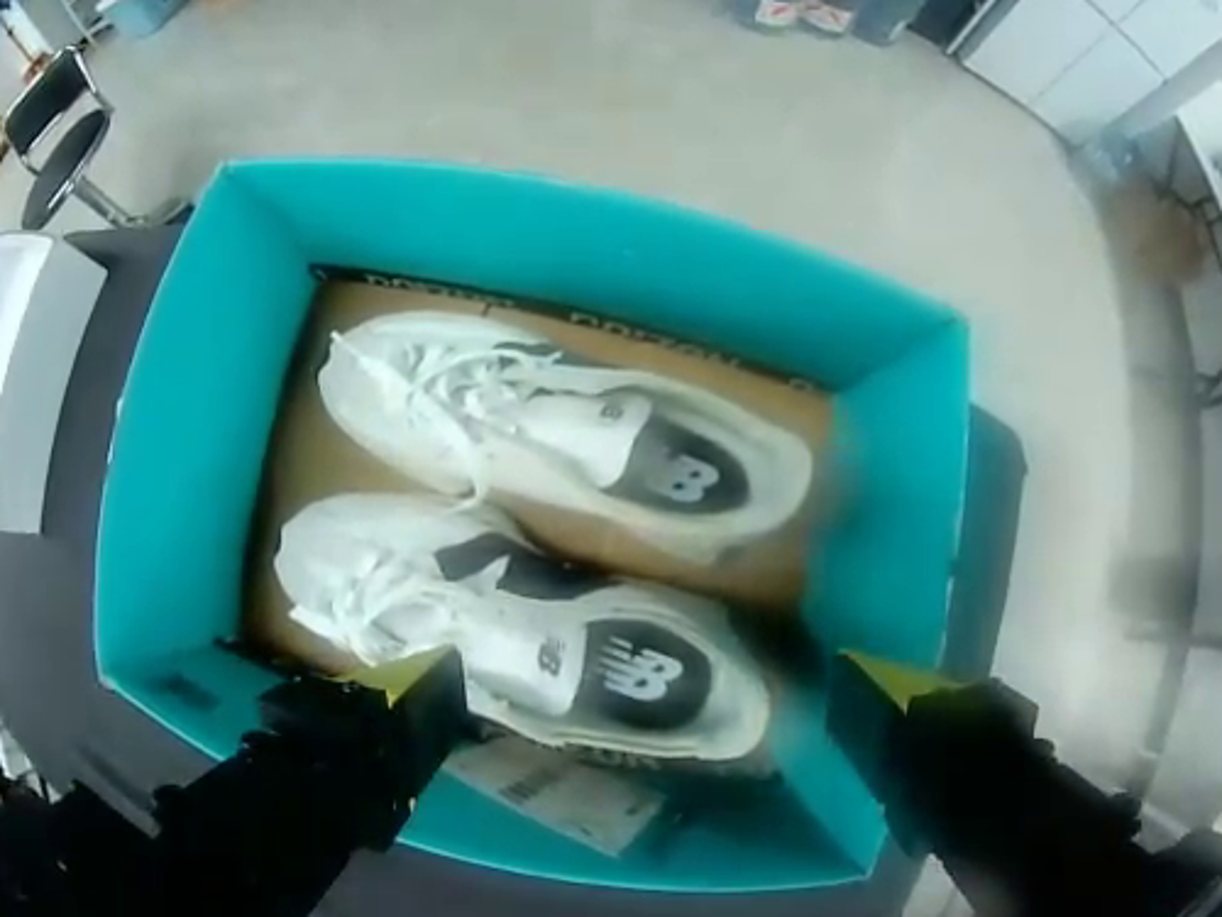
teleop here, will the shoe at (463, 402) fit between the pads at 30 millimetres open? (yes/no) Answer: no
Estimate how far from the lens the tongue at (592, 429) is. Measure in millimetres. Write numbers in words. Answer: two hundred thirty-five millimetres
